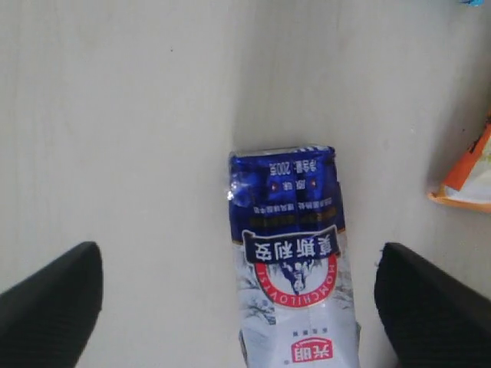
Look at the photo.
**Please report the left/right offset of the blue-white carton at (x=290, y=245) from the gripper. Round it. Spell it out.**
two centimetres to the right

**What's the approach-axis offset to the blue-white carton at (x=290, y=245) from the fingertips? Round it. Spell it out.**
four centimetres

